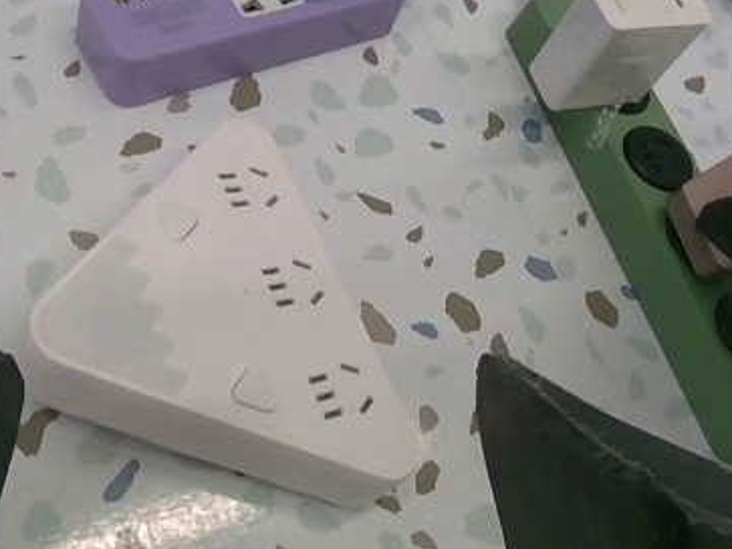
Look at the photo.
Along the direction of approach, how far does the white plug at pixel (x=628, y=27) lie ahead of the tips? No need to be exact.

0.20 m along the approach axis.

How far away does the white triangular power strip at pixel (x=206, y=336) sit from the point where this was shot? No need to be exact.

The white triangular power strip at pixel (x=206, y=336) sits about 0.25 m away.

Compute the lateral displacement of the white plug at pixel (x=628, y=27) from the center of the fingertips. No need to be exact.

Should be 0.15 m right.

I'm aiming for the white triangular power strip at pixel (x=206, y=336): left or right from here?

Pretty sure it's left.

